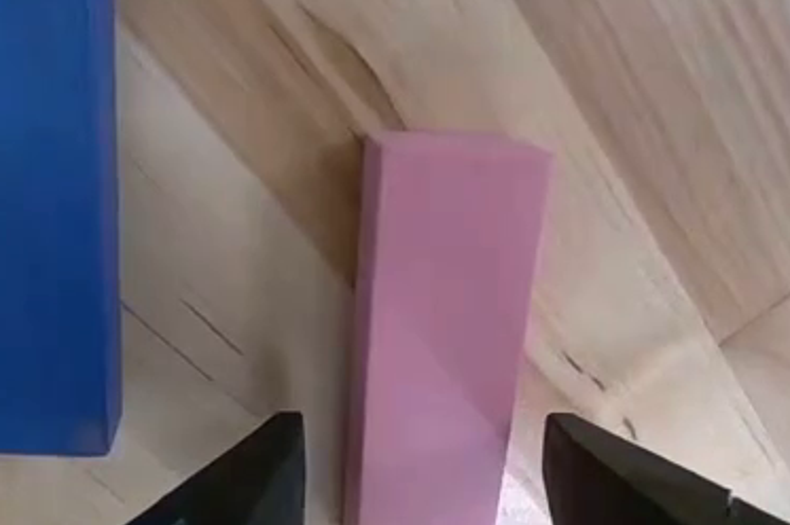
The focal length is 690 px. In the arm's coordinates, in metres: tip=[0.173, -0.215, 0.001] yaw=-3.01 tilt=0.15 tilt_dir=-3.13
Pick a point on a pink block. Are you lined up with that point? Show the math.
Pink block: at (437, 344)
Where the gripper would land: (445, 438)
Gap right in the image ≈ -0.004 m
Gap up in the image ≈ 0.018 m
Image right, in the arm's axes = (cos(yaw), sin(yaw)) = (cos(-3.01), sin(-3.01)) = (-0.991, -0.131)
Image up, in the arm's axes = (-sin(yaw), cos(yaw)) = (0.131, -0.991)
Move = gap right × image right + gap up × image up = -0.004 × (-0.991, -0.131) + 0.018 × (0.131, -0.991) = (0.006, -0.017) m
Goal = tip + move = (0.173, -0.215) + (0.006, -0.017) = (0.179, -0.232) m
Length of the move = √(0.006² + (-0.017)²) = 0.018 m
Lined up (within 0.02 m)? 0.018 < 0.02, so yes
